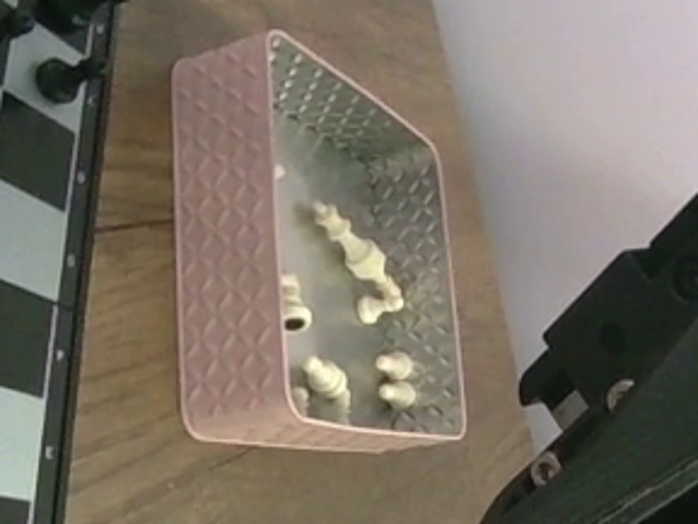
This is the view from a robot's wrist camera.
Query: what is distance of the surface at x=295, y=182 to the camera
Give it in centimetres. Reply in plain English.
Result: Its depth is about 49.7 cm.
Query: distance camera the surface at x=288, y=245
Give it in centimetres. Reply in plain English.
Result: The depth is 47.6 cm.
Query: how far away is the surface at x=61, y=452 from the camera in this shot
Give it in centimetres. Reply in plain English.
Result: It's 31.1 cm away.
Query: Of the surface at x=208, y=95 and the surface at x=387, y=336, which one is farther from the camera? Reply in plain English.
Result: the surface at x=387, y=336
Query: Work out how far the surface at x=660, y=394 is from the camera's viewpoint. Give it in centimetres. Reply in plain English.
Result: Roughly 12.1 cm.
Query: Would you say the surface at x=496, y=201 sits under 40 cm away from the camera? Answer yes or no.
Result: no
